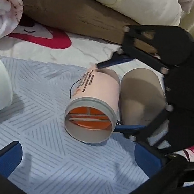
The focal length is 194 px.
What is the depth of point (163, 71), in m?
0.189
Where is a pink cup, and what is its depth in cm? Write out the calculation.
Pixel: (96, 99)
Opposite edges: (71, 95), (118, 115)
Span in the image = √((118 - 71)² + (115 - 95)²) = 51 px
Actual span ≈ 6.0 cm
Depth = focal length · actual span / span in the image = 194 · 6.0 / 51 = 22.8 cm
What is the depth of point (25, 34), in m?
0.370
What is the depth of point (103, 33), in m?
0.507
